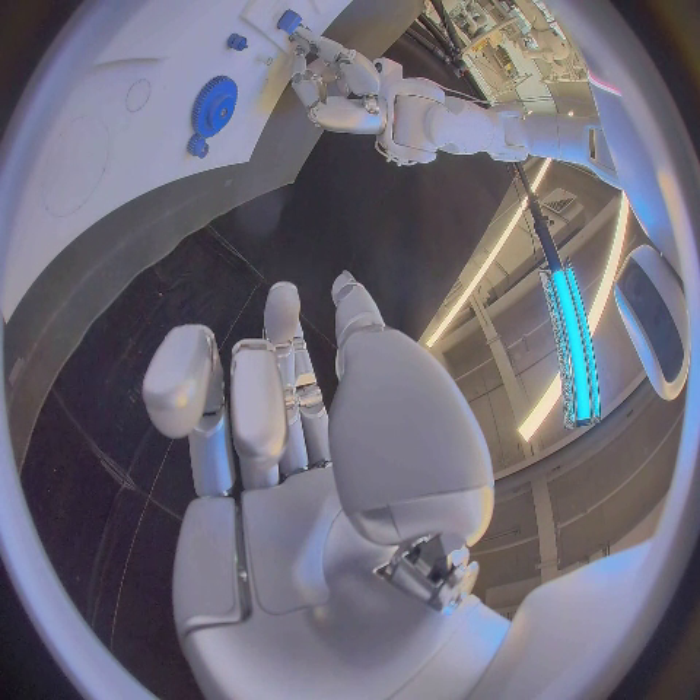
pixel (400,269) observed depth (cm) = 116.4
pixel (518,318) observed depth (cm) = 201.6
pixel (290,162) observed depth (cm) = 49.0
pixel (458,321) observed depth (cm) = 321.3
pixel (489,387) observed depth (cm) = 218.0
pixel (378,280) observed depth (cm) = 116.1
